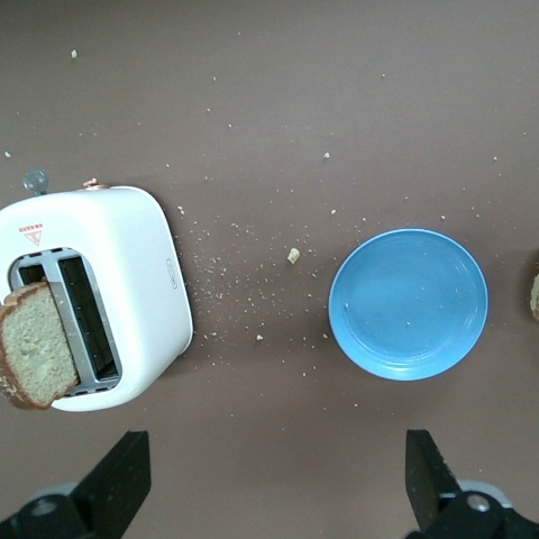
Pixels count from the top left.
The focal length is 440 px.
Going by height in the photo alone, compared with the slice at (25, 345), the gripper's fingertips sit lower.
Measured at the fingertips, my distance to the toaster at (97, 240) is 32 cm.
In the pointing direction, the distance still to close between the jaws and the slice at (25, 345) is 22 cm.
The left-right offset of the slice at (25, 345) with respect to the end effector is 24 cm to the left.
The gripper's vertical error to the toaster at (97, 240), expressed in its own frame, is 7 cm up.
